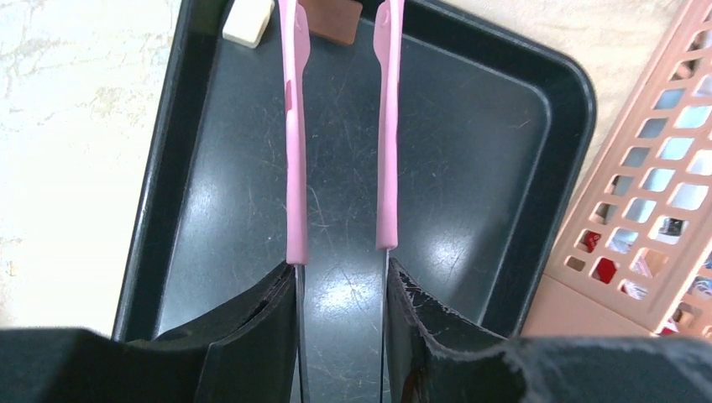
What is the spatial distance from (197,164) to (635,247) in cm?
25.3

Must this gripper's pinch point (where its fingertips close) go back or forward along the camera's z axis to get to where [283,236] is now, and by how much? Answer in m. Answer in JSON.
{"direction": "forward", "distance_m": 0.071}

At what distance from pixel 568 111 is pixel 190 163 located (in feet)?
0.764

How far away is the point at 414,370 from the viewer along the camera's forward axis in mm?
68

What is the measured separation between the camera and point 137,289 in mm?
187

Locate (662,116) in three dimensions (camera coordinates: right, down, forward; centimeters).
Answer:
(19.0, -5.6, 22.5)

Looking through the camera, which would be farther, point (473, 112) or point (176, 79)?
point (473, 112)

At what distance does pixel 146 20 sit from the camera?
0.183 m

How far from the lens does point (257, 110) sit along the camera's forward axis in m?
0.202

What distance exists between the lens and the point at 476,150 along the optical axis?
23.5 centimetres

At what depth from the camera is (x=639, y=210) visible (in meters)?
0.214

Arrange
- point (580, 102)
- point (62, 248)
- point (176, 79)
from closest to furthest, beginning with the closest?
point (176, 79) < point (62, 248) < point (580, 102)

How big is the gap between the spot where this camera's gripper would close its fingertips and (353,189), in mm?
82

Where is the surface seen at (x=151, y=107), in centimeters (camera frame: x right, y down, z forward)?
(-11.2, -5.2, 19.2)

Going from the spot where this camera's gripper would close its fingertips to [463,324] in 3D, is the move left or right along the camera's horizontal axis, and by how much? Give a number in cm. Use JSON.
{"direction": "right", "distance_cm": 3.1}

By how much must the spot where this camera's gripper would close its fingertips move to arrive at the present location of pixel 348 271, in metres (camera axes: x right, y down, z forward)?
(0.000, 0.018, 0.084)

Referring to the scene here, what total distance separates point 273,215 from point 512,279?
6.53 inches

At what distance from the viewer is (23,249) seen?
19.1 centimetres

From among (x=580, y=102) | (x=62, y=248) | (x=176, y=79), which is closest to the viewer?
(x=176, y=79)

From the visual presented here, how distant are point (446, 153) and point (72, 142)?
0.210 m

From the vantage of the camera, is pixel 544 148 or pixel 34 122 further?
pixel 544 148

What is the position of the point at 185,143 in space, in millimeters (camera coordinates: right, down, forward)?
(-94, -32, 191)

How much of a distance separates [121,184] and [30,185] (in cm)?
4.3

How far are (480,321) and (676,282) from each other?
11.8cm

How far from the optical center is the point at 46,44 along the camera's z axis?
0.176 meters

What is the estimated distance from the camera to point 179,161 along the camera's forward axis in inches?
7.52
